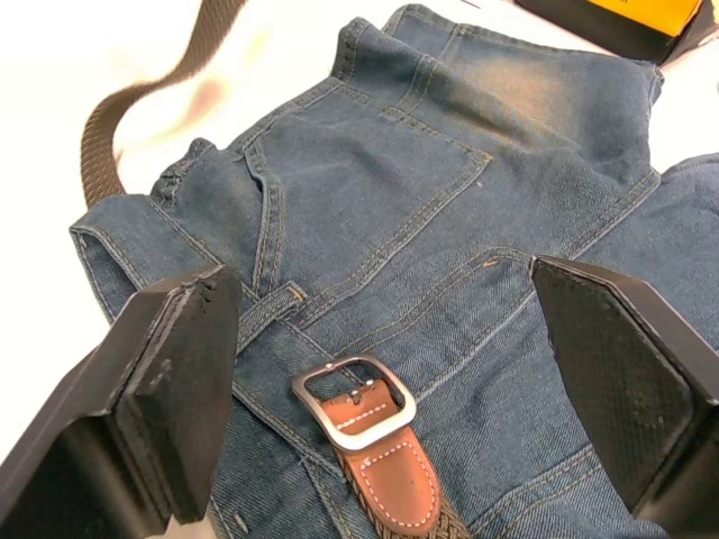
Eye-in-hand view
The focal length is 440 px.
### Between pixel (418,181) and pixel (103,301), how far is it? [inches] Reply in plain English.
Taking depth into account, pixel (103,301) and pixel (418,181) are 7.7 in apart.

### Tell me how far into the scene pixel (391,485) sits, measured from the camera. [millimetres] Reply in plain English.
Looking through the camera, pixel (391,485) is about 158 mm away.

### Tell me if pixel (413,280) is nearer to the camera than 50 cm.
Yes

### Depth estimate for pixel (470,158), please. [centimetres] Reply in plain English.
Measured from the camera, pixel (470,158) is 30.8 cm away.

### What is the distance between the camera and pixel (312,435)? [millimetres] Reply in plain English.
The distance between the lens and pixel (312,435) is 175 mm.

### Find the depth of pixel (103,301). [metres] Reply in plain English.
Pixel (103,301) appears at a camera distance of 0.202 m.

